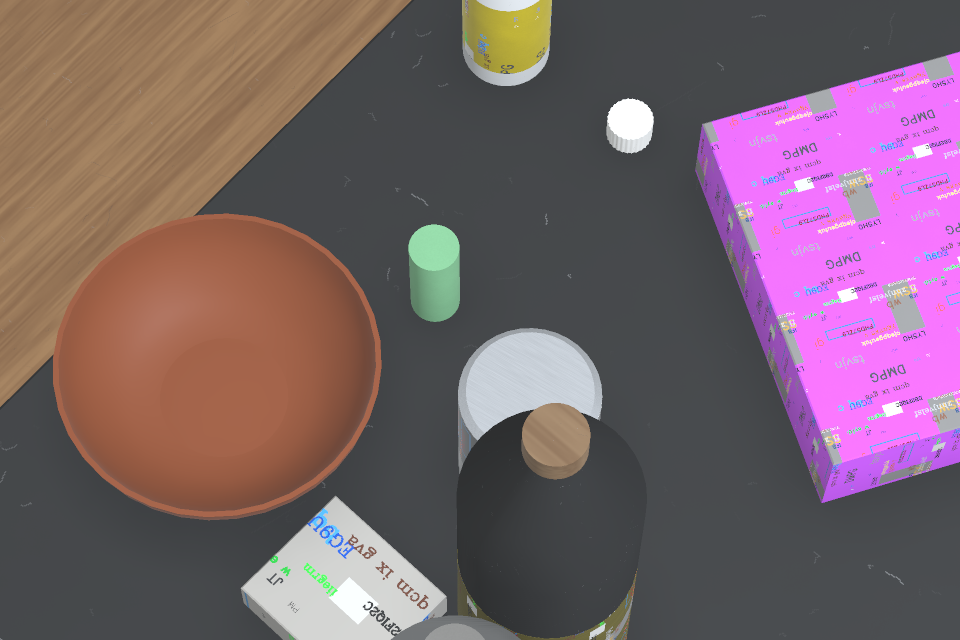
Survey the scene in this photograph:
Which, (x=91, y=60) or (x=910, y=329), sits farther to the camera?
(x=91, y=60)

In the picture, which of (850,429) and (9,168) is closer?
(850,429)

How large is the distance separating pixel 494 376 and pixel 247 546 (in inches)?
7.10

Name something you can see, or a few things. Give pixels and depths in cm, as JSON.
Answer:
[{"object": "bowl", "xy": [217, 366], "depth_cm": 168.8}, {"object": "box", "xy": [340, 583], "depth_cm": 161.4}]

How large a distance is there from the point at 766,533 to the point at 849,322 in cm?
12.3

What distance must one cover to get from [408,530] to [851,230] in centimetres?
28.9

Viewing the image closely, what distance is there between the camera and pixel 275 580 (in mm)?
1614

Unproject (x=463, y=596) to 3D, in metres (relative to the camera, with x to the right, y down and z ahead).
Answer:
(-0.008, 0.135, 1.499)

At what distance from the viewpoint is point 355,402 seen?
65.12 inches

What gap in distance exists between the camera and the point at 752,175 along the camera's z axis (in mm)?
1673

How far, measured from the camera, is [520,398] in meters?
1.566

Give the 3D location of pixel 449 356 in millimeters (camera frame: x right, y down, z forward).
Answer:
(-17, 20, 1695)

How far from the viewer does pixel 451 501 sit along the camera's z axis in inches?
65.39

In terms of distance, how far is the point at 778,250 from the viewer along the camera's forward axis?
1655mm

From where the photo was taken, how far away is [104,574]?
1.644 m

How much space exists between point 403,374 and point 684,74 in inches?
9.68

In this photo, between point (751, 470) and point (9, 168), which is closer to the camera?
point (751, 470)

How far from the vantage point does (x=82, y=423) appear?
1643 millimetres
